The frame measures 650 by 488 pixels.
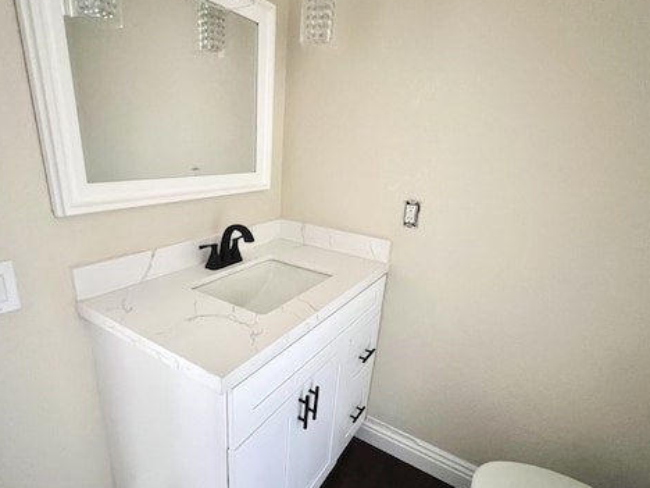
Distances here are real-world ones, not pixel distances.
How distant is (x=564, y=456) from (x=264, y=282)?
127 centimetres

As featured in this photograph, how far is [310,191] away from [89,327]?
1005 millimetres

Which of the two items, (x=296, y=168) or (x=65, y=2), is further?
(x=296, y=168)

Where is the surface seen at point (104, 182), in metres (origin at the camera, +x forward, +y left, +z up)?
(0.97, 0.62, 0.17)

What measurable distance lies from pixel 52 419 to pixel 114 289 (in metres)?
0.40

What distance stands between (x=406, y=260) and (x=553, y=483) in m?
0.85

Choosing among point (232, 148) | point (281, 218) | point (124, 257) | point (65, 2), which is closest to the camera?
point (65, 2)

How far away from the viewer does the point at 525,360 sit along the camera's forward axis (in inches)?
50.4

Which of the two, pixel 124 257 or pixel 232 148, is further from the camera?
pixel 232 148

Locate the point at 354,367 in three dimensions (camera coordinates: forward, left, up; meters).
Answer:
(1.37, -0.11, -0.49)

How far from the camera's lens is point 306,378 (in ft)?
3.31

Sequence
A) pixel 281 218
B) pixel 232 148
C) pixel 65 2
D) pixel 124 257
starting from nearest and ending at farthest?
pixel 65 2, pixel 124 257, pixel 232 148, pixel 281 218

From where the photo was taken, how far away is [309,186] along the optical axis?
1.62m

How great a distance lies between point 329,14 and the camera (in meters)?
1.22

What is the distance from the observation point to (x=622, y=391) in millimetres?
1151

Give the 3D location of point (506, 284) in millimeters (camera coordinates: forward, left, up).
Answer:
(1275, -625, -147)

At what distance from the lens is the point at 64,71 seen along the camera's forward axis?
84 centimetres

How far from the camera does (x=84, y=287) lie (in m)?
0.96

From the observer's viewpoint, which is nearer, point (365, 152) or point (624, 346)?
point (624, 346)

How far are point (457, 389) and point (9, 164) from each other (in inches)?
62.9

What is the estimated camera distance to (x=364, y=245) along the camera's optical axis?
1524mm

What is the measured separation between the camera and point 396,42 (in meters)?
1.32

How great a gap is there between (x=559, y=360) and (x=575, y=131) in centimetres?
73
